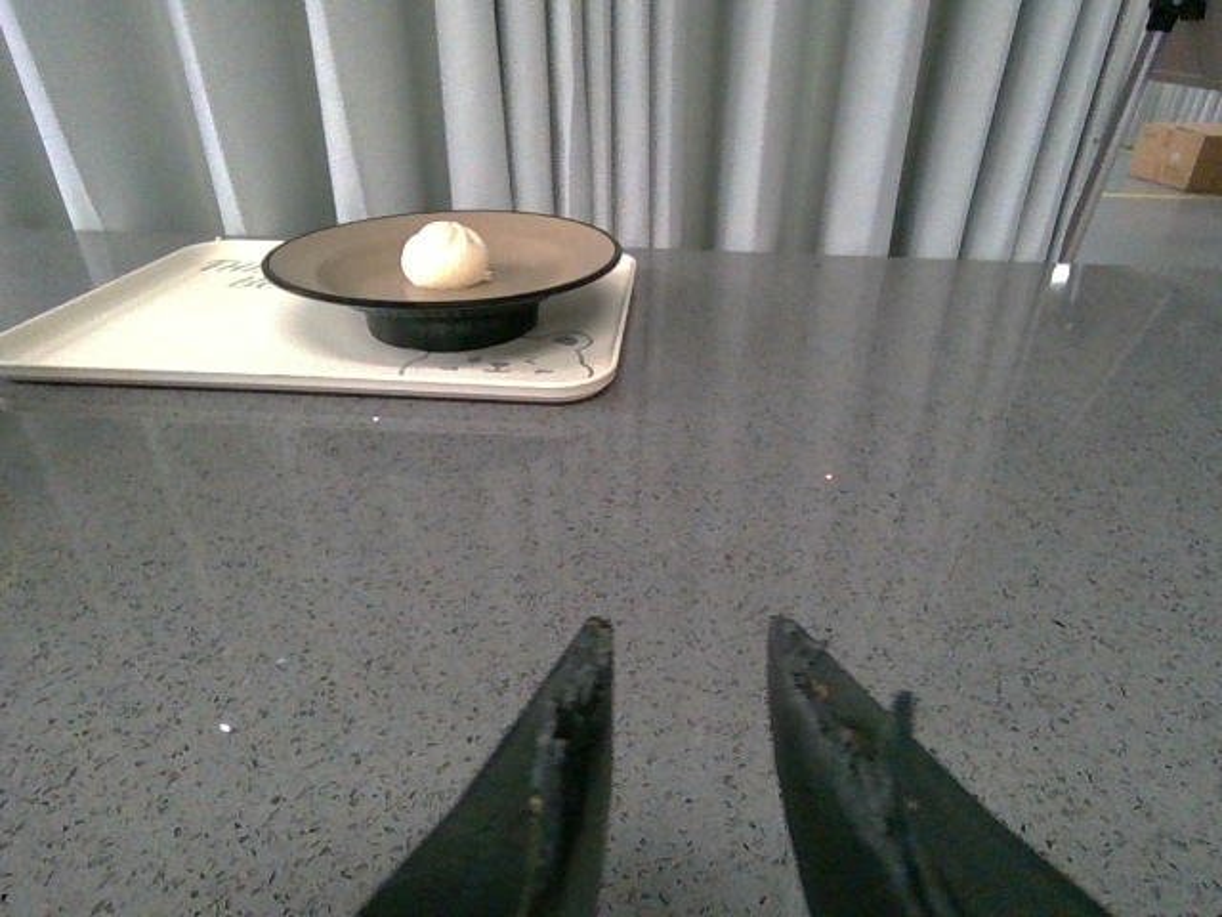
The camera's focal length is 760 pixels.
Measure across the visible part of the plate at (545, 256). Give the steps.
Real span ≈ 18.3 cm
Edge pixels: (270, 279), (594, 279)
Apparent span = 594 - 270 = 324 px
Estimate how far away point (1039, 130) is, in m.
0.634
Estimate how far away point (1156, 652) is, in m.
0.253
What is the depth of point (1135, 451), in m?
0.374
